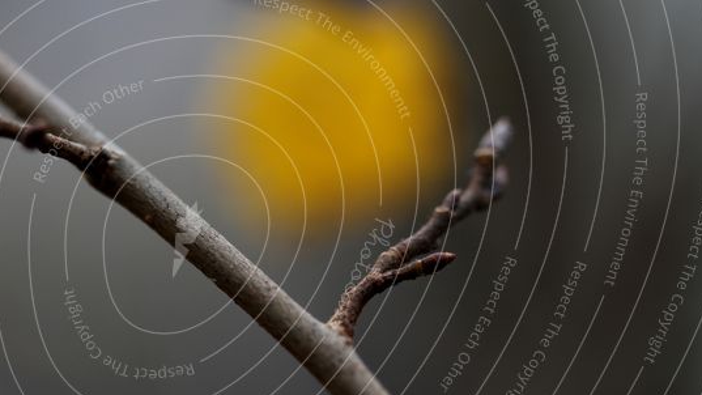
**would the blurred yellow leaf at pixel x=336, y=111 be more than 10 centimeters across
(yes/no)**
no

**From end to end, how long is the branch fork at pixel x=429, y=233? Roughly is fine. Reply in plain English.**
4 centimeters or so.

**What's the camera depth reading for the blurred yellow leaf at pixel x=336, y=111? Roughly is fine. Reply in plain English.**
Somewhere near 27 centimeters.

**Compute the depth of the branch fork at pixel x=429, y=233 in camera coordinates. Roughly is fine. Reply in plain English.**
18 centimeters.

